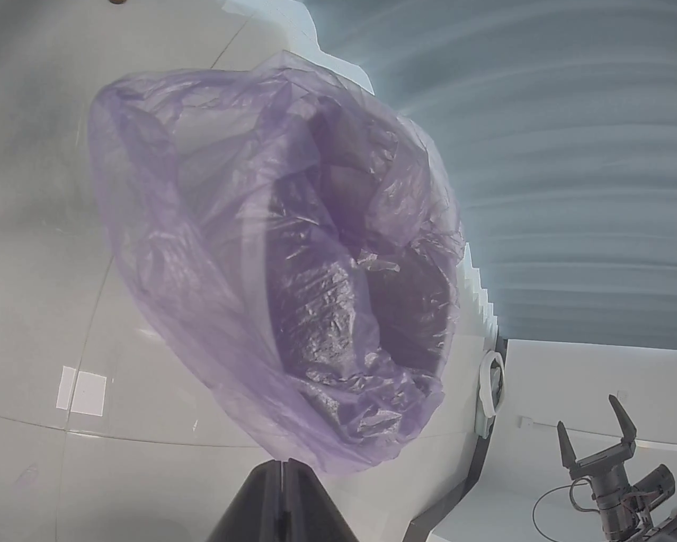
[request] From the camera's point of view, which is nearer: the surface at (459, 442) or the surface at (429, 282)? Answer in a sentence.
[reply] It's the surface at (429, 282).
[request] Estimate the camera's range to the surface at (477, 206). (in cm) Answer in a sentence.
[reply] The camera is 87.4 cm from the surface at (477, 206).
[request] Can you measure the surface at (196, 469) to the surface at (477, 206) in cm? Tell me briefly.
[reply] ~99.2 cm
